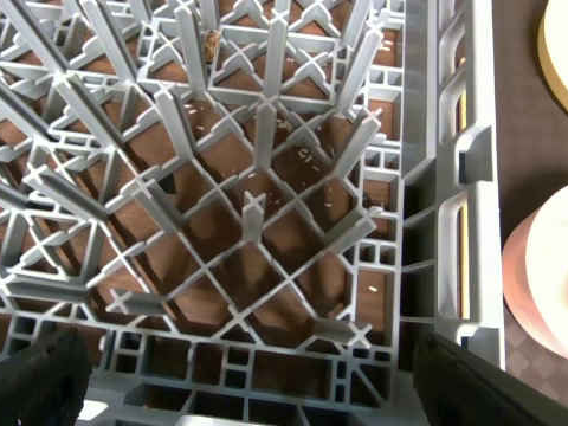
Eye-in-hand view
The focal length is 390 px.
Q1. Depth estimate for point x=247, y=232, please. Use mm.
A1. 235

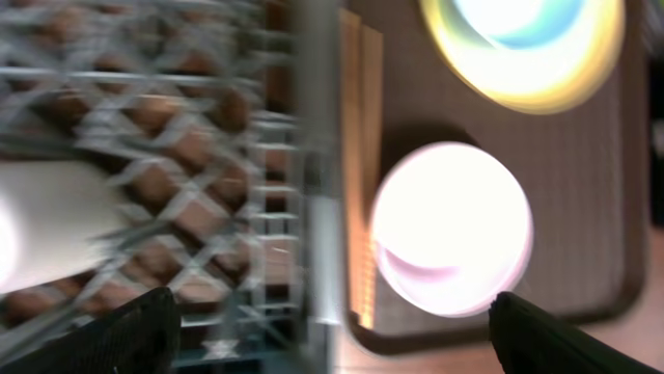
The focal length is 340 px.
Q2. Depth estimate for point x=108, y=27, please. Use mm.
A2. 227

